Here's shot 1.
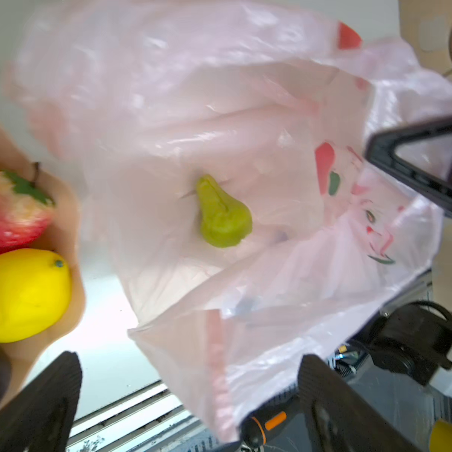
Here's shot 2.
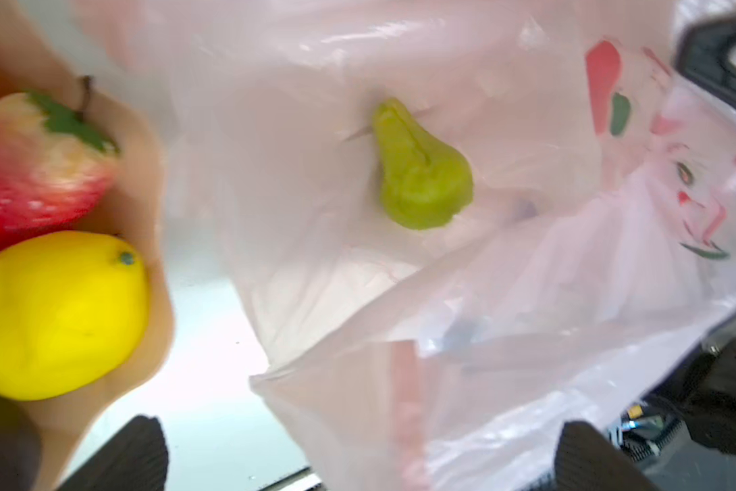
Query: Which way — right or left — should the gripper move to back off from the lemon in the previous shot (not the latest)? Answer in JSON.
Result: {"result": "right"}
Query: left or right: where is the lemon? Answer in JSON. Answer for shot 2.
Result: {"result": "left"}
